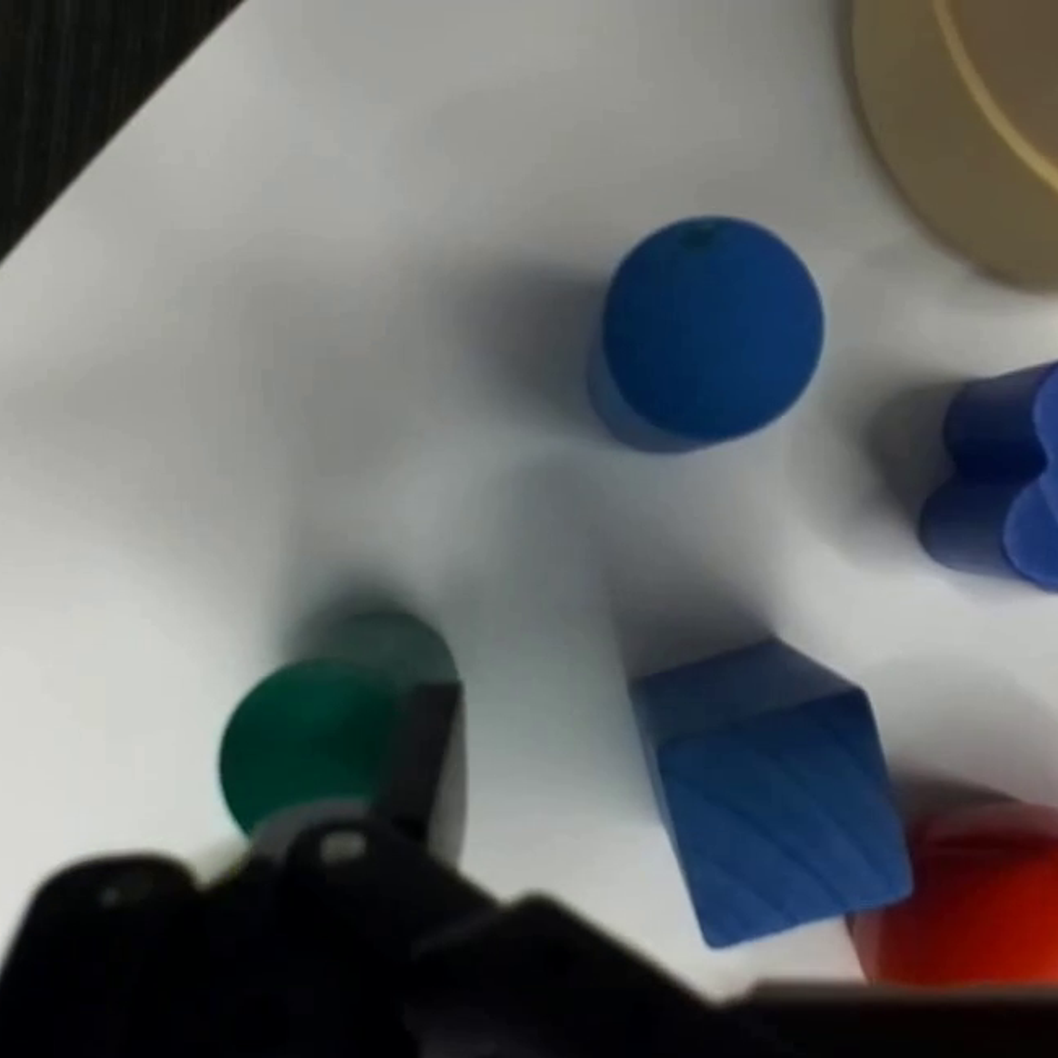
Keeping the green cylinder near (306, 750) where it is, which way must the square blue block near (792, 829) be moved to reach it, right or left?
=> left
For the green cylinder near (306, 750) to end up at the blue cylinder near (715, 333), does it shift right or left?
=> right
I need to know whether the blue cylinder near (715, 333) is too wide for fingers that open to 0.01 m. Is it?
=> yes
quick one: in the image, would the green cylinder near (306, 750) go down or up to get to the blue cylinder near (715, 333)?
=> up
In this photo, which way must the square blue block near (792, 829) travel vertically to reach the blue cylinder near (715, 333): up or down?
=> up
